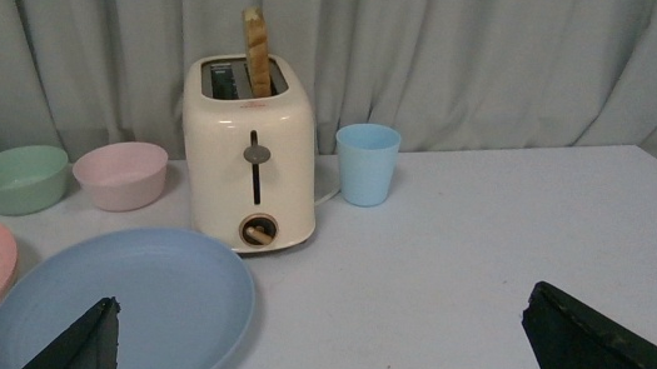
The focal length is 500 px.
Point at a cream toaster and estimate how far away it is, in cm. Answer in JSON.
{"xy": [250, 145], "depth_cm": 46.6}
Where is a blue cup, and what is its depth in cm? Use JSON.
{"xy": [364, 192], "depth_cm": 60.1}
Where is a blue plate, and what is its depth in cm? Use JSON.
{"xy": [180, 285], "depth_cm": 49.2}
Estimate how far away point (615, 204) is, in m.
0.607
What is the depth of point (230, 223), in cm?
50.3
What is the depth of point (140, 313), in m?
0.461
